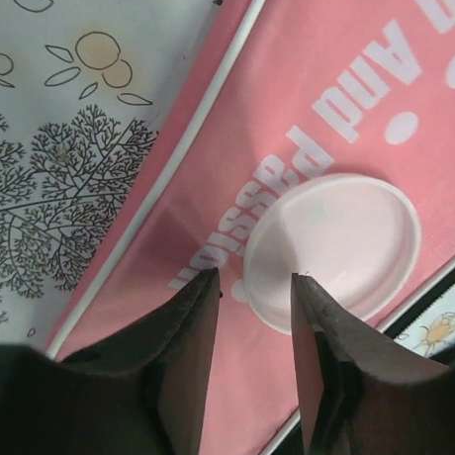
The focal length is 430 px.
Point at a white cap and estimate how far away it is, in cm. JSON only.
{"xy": [339, 245], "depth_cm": 15.1}
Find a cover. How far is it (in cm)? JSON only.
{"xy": [453, 136], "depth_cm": 14.2}
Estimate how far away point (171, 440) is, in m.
0.066
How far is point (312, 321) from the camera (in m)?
0.097
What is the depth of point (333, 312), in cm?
10.4
